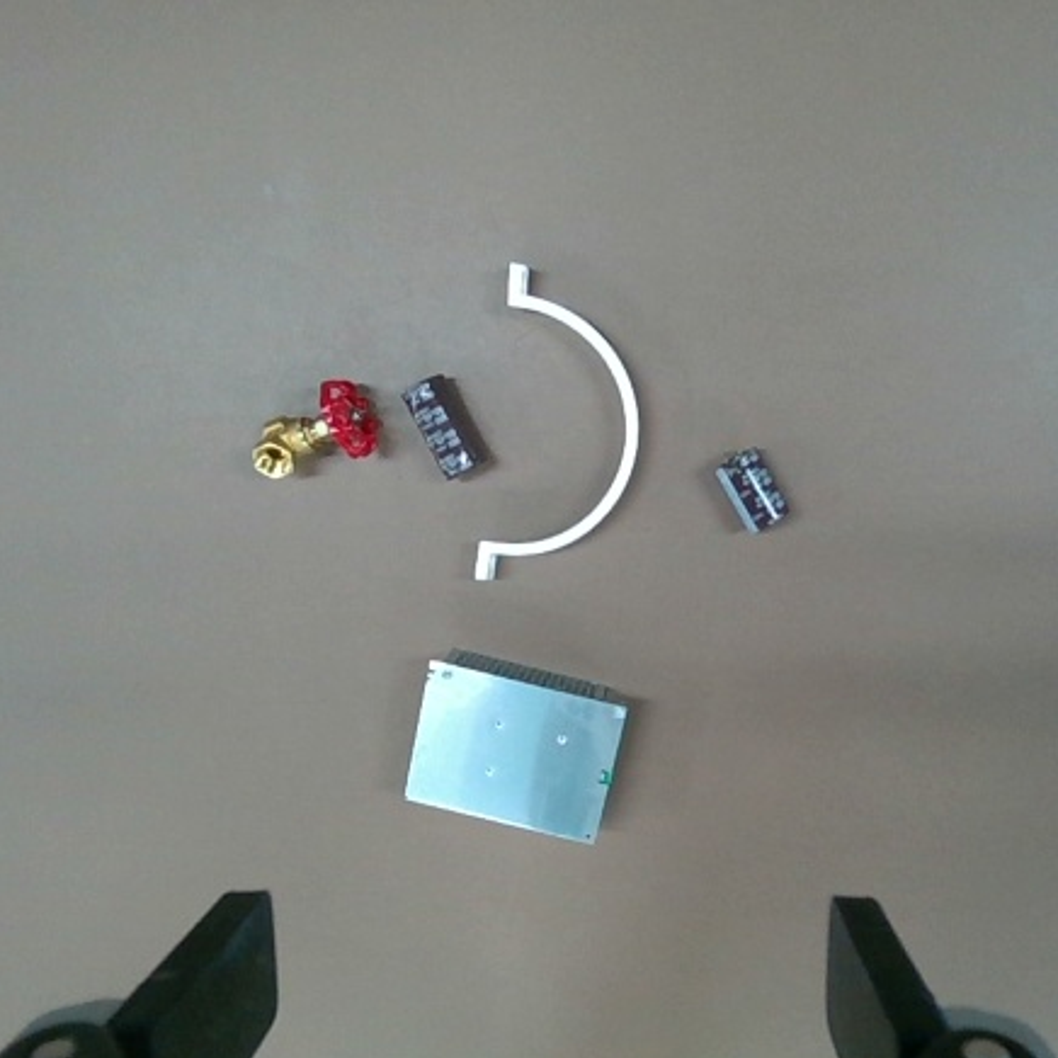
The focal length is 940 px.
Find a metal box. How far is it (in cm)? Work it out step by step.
Position in the image: (518, 741)
Edges: (420, 721), (613, 768)
Size in the image = √((613 − 420)² + (768 − 721)²) = 199 px
Physical size ≈ 12.9 cm
Distance from the camera = focal length × physical size / size in the image = 940 × 12.9 / 199 = 60.9 cm
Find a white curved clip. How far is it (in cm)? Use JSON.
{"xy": [518, 297], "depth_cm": 57.7}
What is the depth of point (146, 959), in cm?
70.0
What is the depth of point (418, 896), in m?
0.677
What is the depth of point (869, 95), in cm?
56.1
